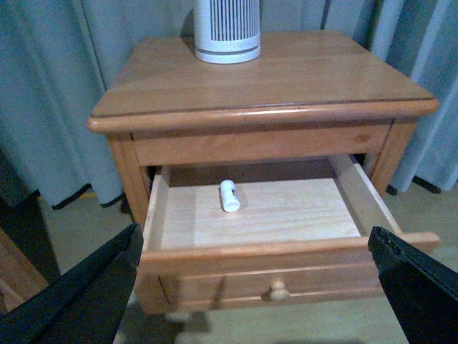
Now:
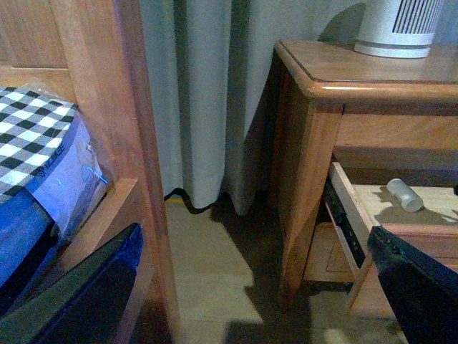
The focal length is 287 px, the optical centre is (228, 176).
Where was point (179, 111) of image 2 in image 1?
hidden
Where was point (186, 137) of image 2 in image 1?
hidden
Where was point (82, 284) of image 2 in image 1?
on the gripper
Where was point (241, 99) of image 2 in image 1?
hidden
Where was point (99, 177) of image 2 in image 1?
hidden
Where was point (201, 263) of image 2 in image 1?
hidden
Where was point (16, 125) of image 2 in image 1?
out of view
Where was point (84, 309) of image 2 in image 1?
on the gripper
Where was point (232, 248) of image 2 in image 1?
hidden
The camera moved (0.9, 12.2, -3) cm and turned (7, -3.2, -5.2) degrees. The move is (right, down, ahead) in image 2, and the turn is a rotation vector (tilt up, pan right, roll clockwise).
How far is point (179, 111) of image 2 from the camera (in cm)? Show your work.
Same point in image 1: hidden, so can't triangulate
Depth by eye ≈ 79.2 cm
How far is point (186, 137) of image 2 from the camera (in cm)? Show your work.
Same point in image 1: hidden, so can't triangulate
Depth by eye ≈ 81.9 cm
